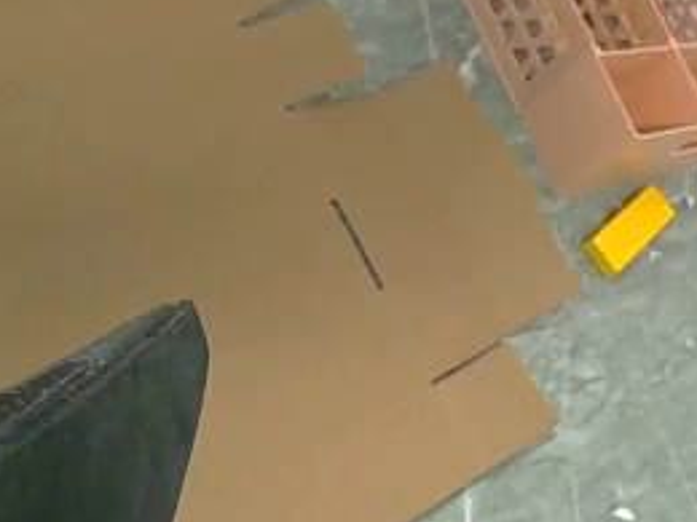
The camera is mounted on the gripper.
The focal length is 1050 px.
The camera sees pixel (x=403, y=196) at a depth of 25.7 in.
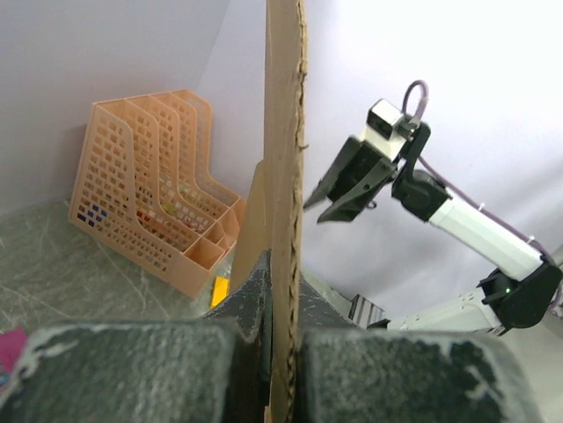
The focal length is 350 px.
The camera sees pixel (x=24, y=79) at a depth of 21.5 in.
